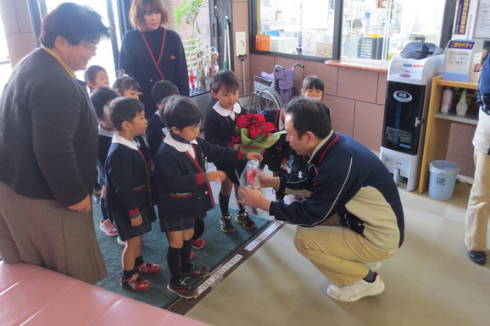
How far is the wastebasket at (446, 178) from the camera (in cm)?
289.1
